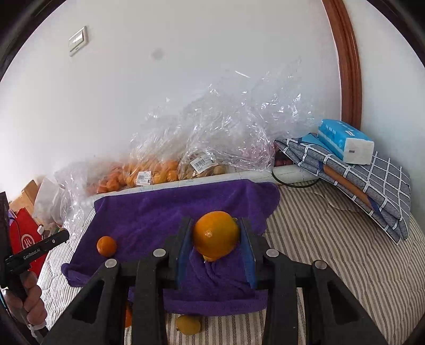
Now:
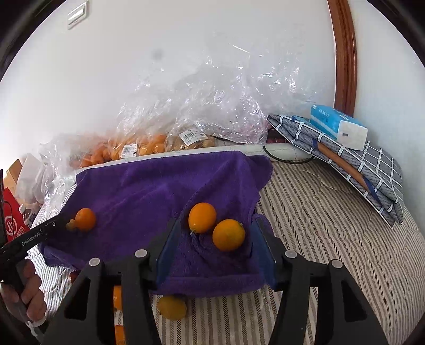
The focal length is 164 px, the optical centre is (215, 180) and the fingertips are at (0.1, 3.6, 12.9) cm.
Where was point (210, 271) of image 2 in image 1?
[221, 293]
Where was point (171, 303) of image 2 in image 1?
[188, 321]
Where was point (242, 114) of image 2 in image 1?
[249, 140]
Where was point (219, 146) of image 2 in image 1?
[229, 172]
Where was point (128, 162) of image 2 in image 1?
[143, 191]
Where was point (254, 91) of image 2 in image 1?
[259, 118]
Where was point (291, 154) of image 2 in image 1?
[298, 177]
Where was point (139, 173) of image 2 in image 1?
[155, 201]
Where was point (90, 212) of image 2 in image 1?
[110, 239]
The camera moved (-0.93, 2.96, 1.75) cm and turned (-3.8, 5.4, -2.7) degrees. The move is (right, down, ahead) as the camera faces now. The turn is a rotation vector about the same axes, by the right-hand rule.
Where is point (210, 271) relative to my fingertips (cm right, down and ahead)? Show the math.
Match in image 1: (221, 293)
Lens distortion: too large to triangulate
Estimated depth ≈ 15.1 cm
Right of the camera ≈ -0.5 cm
Down from the camera ≈ 9.4 cm
From the fingertips = (right, down, depth) - fingertips = (-0.5, 9.4, 15.1) - (0.1, 3.6, 12.9) = (-0.6, 5.8, 2.2) cm
If I closed now, would that point be between the fingertips? no
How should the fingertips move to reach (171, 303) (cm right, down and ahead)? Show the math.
Match in image 1: (188, 321)
Lens distortion: too large to triangulate
Estimated depth ≈ 11.5 cm
Right of the camera ≈ -4.0 cm
Down from the camera ≈ 11.3 cm
From the fingertips = (right, down, depth) - fingertips = (-4.0, 11.3, 11.5) - (0.1, 3.6, 12.9) = (-4.1, 7.7, -1.4) cm
If I closed now, would that point be between the fingertips? no
